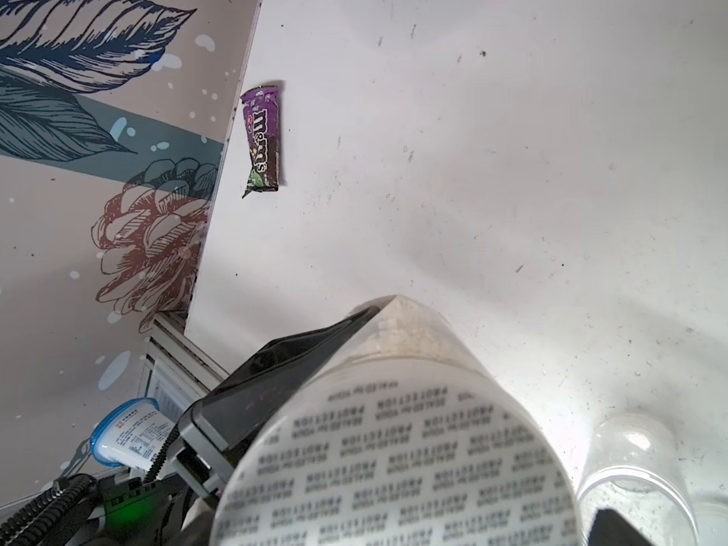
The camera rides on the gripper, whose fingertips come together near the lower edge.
Estimate the straight-line distance from the gripper tips to the silver printed lid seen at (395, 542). Answer in mm.
=> Measured from the fingertips, the silver printed lid is 9 millimeters away.
